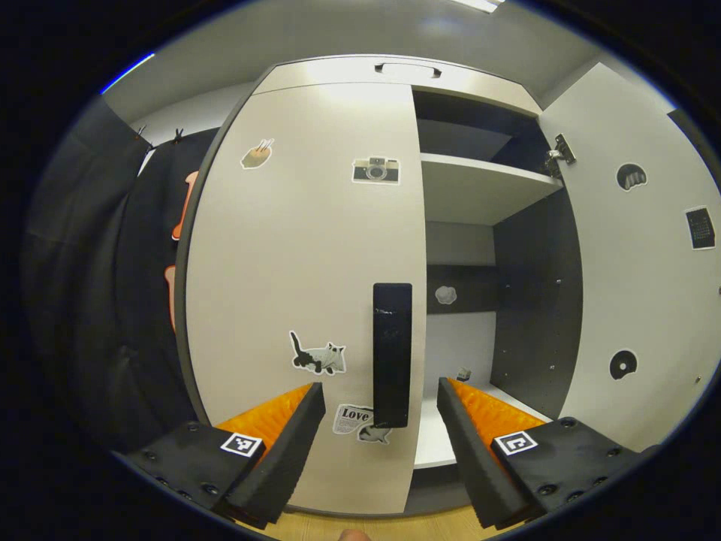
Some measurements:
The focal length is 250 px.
Prompt: Who's closer to the camera, the point at (351, 432) or the point at (430, 125)?
Response: point at (351, 432)

Prompt: The point at (239, 140) is less than 100 mm from camera, true? True or false?
Response: false

Prompt: Tell me the distance from the viewpoint to the point at (451, 164). [mm] Number only.
Response: 272

Prompt: Say the depth of the point at (408, 169). [mm] Number only.
Response: 233

Prompt: How far does the camera sit from the point at (490, 167) in mm? Number only.
Response: 270

Prompt: How far into the scene is the point at (396, 408), counting from the camera in mm? Number only.
Response: 171

